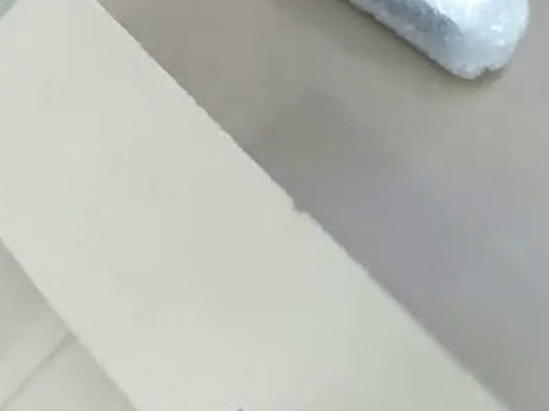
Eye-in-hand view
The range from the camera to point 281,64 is 46 centimetres.
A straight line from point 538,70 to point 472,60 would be 6 centimetres long.
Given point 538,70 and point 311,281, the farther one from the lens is point 538,70.
